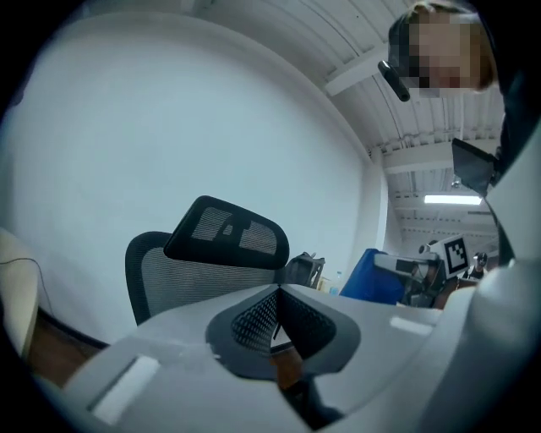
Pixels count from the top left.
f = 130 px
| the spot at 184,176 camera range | 52.3 cm |
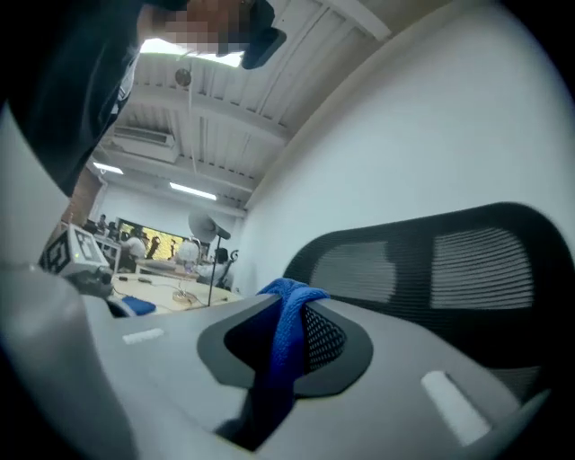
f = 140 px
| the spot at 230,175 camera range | 289.9 cm |
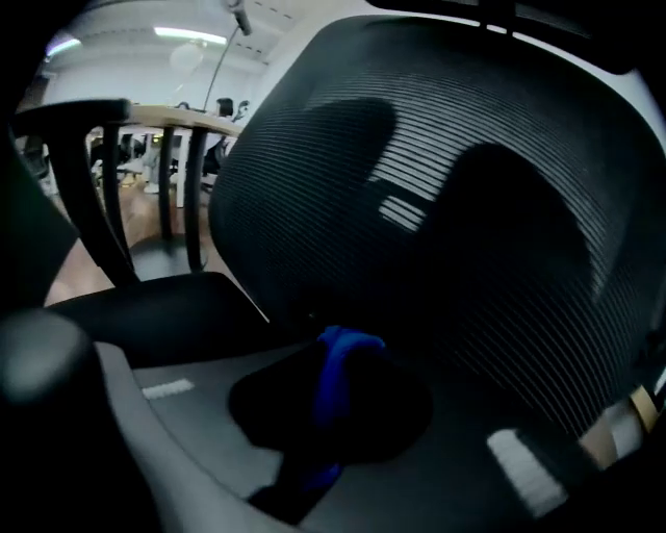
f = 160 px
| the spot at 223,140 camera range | 121.1 cm |
